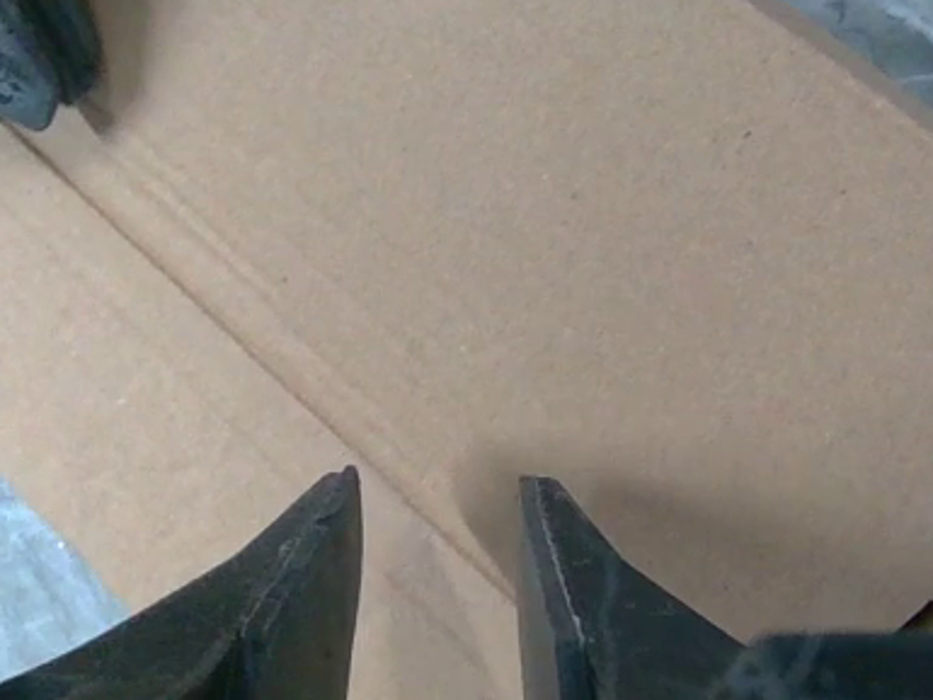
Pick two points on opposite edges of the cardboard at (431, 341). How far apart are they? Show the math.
Physical span ~ 12.7 cm
Endpoints: (203, 568), (776, 1)
Span in the image = sqrt((776 - 203)**2 + (568 - 1)**2) = 806 px
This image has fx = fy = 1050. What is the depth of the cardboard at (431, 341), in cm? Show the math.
Depth = focal length * physical span / span in the image = 1050 * 12.7 / 806 = 16.5 cm
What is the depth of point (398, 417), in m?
0.165
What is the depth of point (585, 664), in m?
0.080
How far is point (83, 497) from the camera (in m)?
0.190
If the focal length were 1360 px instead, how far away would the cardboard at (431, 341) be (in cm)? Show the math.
Depth = focal length * physical span / span in the image = 1360 * 12.7 / 806 = 21.4 cm
